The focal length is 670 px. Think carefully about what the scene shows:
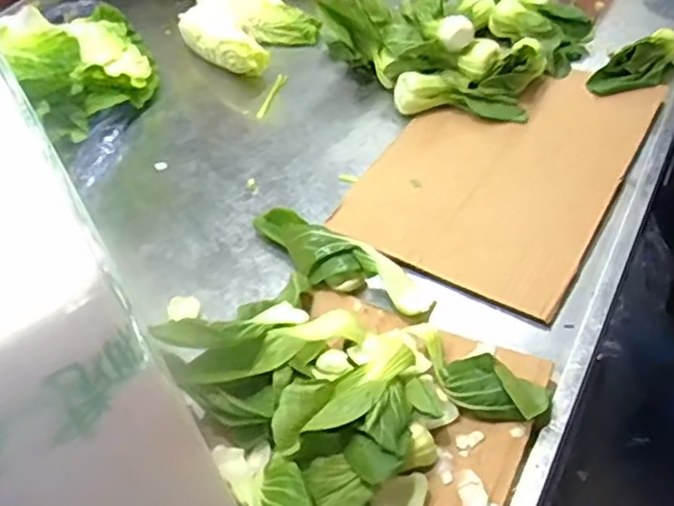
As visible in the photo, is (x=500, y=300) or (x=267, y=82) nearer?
(x=500, y=300)

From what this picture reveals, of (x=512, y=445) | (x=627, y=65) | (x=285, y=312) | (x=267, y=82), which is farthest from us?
(x=267, y=82)

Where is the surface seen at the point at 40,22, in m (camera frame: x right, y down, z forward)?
(-0.404, -0.321, 0.989)

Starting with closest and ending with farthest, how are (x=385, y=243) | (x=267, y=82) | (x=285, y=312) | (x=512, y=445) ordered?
(x=512, y=445)
(x=285, y=312)
(x=385, y=243)
(x=267, y=82)

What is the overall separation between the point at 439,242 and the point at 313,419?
0.892ft

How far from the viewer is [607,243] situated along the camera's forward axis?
674 millimetres

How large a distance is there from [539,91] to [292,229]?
1.278ft

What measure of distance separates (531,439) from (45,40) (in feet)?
2.650

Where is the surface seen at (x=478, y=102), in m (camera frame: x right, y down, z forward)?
(0.186, -0.195, 0.845)

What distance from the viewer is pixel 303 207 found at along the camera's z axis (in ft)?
2.645

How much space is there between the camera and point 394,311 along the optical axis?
2.241 ft

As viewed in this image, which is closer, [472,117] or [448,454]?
[448,454]

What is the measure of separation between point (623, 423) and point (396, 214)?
0.692 meters

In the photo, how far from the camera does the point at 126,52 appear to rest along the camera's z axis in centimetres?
99.8

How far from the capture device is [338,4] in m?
0.878

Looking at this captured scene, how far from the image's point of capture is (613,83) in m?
0.833

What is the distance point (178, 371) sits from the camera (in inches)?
24.09

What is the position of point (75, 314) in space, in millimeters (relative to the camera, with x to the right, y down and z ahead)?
(-99, 24, 276)

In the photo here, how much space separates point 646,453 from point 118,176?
98.3 centimetres

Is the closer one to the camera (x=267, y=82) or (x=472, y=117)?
(x=472, y=117)

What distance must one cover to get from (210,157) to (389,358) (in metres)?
0.418

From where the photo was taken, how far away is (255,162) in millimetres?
866

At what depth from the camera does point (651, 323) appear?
1.153 meters
